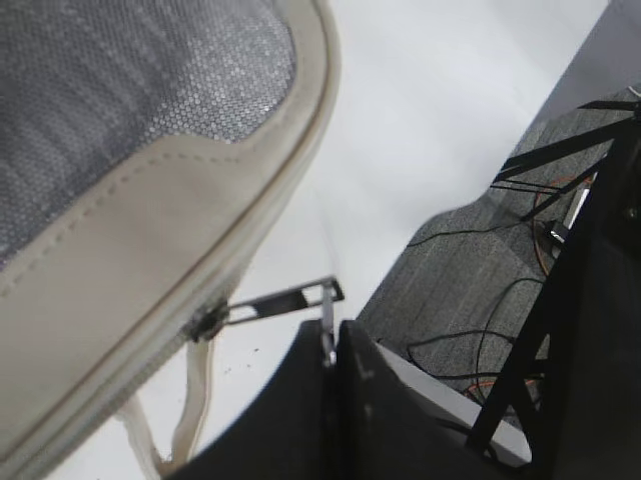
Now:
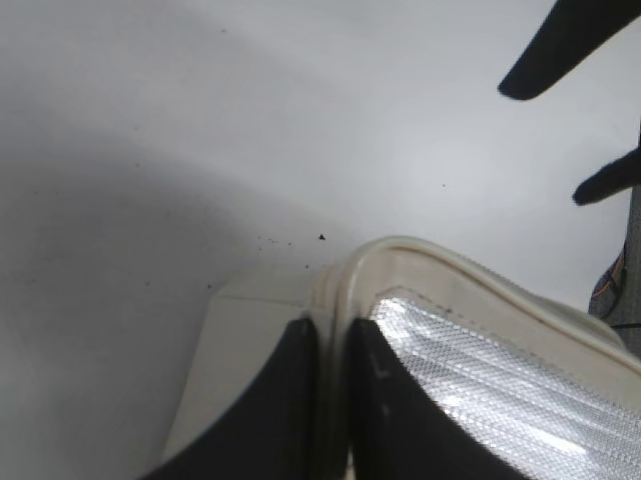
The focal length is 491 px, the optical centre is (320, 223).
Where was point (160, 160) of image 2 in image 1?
out of view
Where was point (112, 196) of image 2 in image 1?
out of view
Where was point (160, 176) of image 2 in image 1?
out of view
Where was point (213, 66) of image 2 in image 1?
out of view
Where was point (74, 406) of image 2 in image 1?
out of view
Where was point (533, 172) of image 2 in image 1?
[398, 63]
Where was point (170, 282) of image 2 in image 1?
out of view
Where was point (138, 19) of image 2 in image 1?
out of view
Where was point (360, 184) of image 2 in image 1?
out of view
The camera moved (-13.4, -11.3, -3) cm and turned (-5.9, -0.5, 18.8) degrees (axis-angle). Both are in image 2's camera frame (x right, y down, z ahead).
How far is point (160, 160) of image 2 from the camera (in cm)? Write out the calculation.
In image 1: out of view, so can't triangulate
Depth by eye ≈ 25.4 cm
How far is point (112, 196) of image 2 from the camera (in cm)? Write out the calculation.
In image 1: out of view, so can't triangulate
Depth by eye ≈ 24.3 cm
